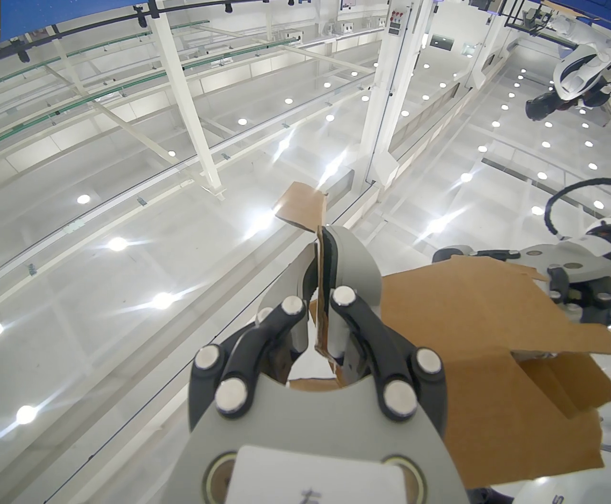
How far does pixel 112,365 lie from the point of view of this shot? Round it. Somewhere near 2.8 meters.
Which is further into the scene, pixel 104,235 or pixel 516,148? That's pixel 516,148.
Does pixel 268,94 or pixel 300,331 sit farther from the camera? Pixel 268,94 lies farther out.
Please report the distance between the lens and pixel 543,152. Round it. It's 4.7 meters away.
distance camera pixel 303,122
Round it. I'd estimate 5.1 meters.
Based on this photo, what's the distance between pixel 112,365 and pixel 268,94? Round it. I'd say 6.0 meters.
Measure pixel 516,148 to pixel 104,235, straight line. Round it. ~8.1 meters
